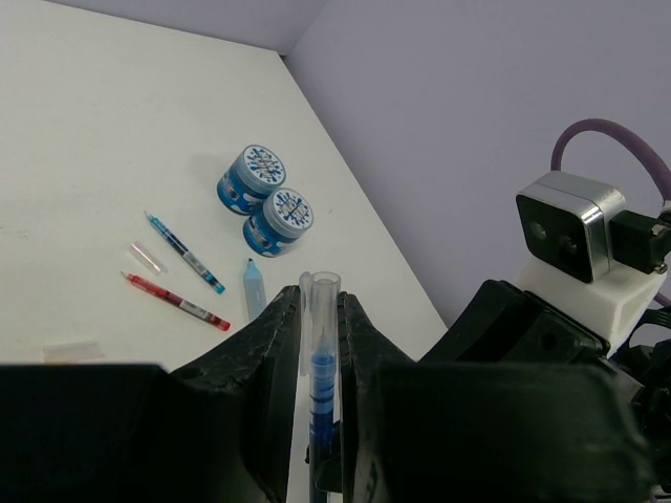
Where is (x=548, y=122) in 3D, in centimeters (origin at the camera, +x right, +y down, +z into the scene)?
(32.1, -20.1, 61.5)

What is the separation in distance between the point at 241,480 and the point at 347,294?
0.080 meters

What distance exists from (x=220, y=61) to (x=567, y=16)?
0.531 meters

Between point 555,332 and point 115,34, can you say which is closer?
point 555,332

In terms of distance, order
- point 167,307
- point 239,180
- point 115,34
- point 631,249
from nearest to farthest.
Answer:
point 631,249 → point 167,307 → point 239,180 → point 115,34

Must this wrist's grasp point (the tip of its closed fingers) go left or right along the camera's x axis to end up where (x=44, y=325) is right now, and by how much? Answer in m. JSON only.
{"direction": "left", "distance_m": 0.236}

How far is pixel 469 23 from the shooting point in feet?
2.119

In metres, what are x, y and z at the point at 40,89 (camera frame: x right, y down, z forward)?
(-0.321, -0.180, 0.443)

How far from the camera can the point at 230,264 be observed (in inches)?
19.46

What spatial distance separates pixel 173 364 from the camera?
0.394 m

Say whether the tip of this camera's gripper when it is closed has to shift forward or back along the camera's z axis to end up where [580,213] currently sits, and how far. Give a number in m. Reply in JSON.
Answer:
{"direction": "forward", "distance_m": 0.019}

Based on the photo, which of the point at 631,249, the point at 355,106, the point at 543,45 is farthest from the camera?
the point at 355,106

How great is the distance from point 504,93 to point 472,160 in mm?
113

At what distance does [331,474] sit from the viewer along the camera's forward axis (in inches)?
6.64

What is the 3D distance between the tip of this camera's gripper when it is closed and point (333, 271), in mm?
463

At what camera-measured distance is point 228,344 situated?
0.094m

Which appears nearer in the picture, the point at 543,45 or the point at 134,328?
the point at 134,328

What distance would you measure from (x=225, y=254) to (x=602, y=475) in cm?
49.3

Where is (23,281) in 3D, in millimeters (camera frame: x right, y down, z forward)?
(-264, 22, 345)

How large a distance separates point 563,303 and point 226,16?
2.334 ft

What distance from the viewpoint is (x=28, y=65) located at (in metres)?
0.447

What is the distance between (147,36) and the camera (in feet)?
1.962

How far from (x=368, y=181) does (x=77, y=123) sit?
19.98 inches

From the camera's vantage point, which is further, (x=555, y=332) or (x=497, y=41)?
(x=497, y=41)

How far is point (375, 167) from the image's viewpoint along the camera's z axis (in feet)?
2.629

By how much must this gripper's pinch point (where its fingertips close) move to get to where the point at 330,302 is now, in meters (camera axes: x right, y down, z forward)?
(0.004, 0.000, -0.003)

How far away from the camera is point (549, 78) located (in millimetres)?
601
